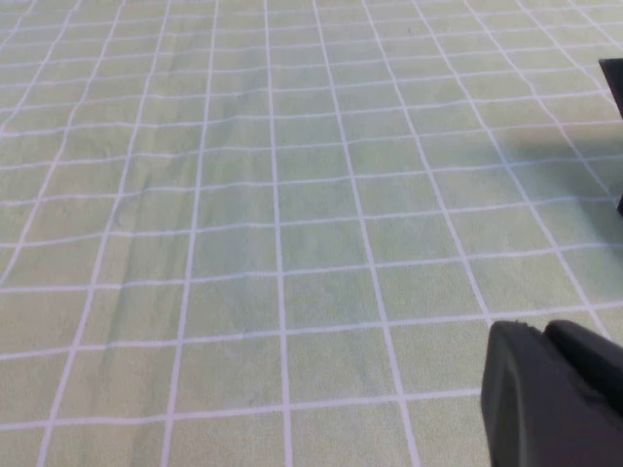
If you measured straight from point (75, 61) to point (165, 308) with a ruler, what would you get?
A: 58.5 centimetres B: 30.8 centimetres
B
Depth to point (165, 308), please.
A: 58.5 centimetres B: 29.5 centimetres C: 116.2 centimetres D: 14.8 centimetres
B
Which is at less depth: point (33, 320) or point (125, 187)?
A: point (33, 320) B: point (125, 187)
A
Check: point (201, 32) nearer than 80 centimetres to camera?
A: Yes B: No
A
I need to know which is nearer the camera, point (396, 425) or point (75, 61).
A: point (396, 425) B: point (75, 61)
A
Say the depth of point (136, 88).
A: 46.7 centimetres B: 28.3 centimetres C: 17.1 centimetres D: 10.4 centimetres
A
